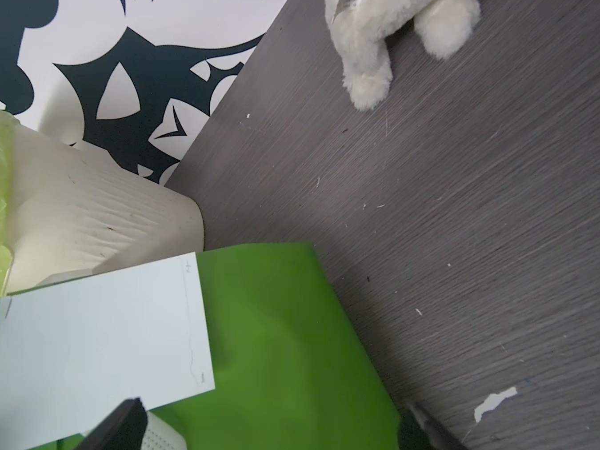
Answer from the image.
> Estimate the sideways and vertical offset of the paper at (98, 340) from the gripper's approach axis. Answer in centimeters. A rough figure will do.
Left 11 centimeters, then down 4 centimeters.
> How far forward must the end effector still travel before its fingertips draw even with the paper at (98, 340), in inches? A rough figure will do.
3 inches.
